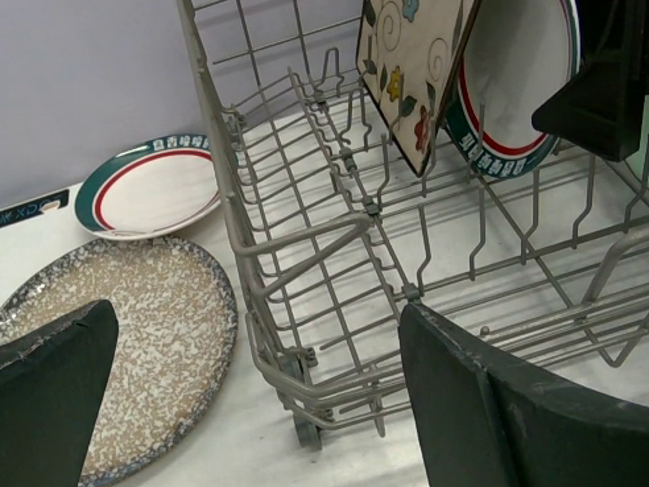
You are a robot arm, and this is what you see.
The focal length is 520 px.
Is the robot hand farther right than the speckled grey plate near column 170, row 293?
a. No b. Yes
b. Yes

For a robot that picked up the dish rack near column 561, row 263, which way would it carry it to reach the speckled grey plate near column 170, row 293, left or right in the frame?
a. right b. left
b. left

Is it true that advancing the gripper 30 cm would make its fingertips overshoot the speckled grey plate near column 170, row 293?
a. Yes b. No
a. Yes

